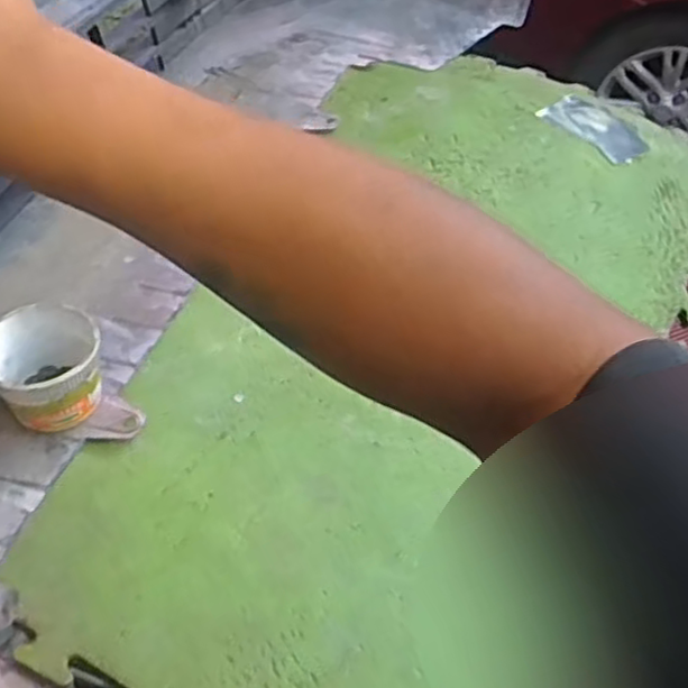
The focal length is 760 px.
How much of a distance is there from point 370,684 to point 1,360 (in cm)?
40.4

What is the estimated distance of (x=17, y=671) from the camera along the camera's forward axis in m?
0.550

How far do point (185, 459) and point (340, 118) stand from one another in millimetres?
514

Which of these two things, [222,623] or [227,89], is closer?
[222,623]

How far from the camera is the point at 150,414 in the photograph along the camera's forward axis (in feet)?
2.290

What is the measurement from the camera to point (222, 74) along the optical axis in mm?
1047

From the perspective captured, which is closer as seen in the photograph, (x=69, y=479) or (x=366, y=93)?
(x=69, y=479)

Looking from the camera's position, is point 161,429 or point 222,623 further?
point 161,429

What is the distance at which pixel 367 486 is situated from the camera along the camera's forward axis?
2.288 ft

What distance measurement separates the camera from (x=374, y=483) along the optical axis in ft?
2.299

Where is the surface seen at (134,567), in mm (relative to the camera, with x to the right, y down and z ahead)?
(-163, 173, 597)

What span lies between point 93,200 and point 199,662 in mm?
397

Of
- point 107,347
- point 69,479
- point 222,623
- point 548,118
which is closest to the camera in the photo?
point 222,623

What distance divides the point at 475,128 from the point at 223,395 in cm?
53.0

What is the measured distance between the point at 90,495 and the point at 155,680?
0.530ft

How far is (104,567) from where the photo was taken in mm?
595

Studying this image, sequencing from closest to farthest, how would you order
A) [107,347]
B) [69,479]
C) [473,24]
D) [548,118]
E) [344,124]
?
[69,479] < [107,347] < [344,124] < [548,118] < [473,24]

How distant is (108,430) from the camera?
667 mm

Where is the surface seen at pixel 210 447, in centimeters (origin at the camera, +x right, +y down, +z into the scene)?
(-12.1, 9.3, 69.2)

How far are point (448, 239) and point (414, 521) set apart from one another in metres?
0.450

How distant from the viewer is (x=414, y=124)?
3.333ft

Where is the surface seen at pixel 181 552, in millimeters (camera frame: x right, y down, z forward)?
(-130, 166, 613)

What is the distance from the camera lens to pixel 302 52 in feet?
3.648
